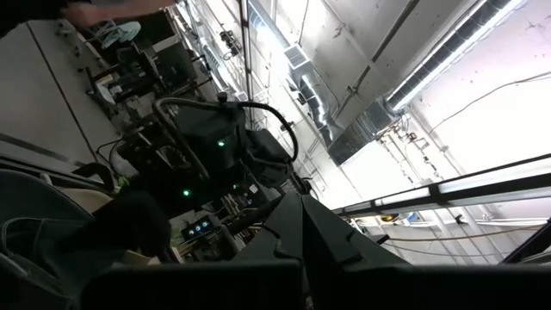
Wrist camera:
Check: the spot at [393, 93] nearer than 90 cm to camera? nope
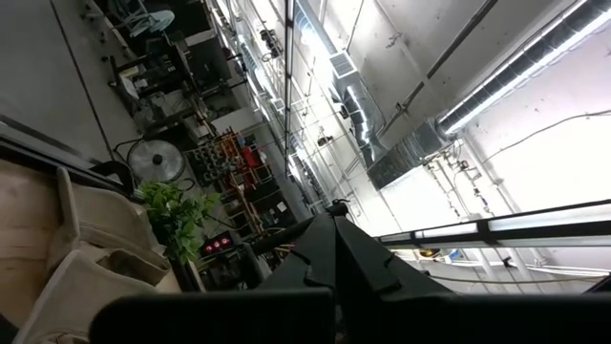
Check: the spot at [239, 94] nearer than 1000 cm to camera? yep
